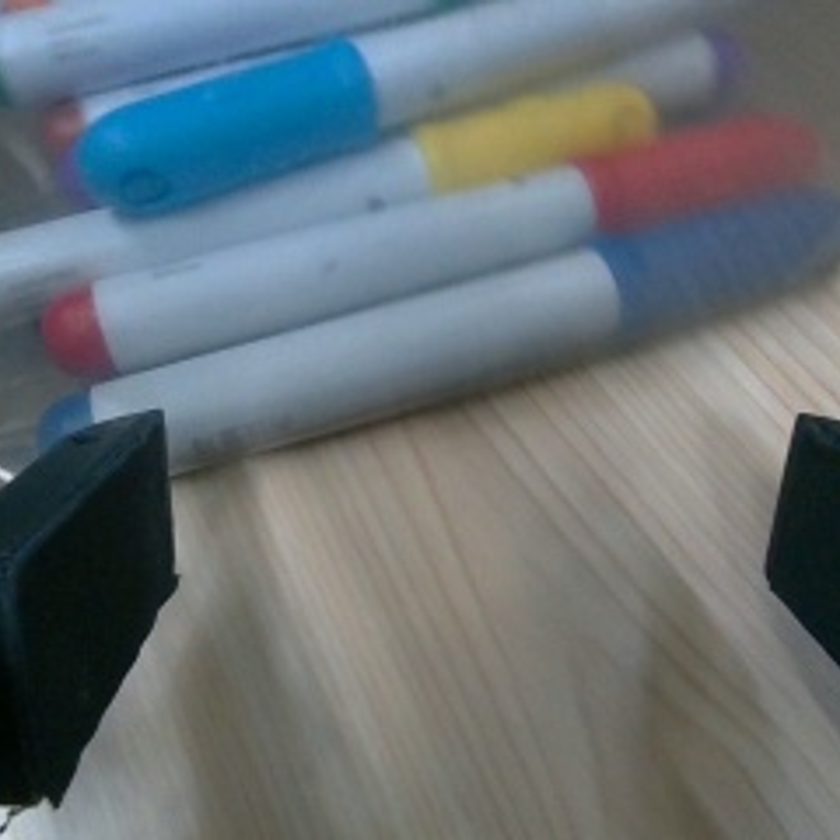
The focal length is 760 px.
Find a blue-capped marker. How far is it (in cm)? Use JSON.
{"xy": [449, 341], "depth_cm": 12.6}
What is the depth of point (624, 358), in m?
0.135
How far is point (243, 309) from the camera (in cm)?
12.3
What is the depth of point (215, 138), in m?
0.117
